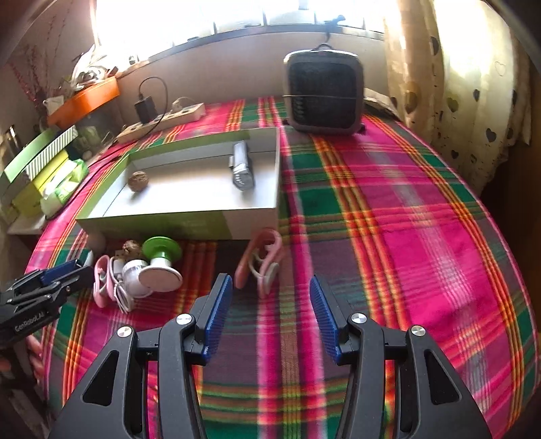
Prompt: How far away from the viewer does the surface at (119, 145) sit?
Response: Around 43.8 cm

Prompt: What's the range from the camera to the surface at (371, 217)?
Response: Around 17.3 cm

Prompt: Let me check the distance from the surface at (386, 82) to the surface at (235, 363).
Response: Around 70.8 cm

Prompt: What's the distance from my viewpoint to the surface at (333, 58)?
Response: Around 19.7 cm

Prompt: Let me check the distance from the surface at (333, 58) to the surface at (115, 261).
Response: Around 34.1 cm

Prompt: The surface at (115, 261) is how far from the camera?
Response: Around 14.9 cm

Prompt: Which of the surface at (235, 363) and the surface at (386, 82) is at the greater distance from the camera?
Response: The surface at (386, 82)

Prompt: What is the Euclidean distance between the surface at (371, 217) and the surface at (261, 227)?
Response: Around 10.1 cm

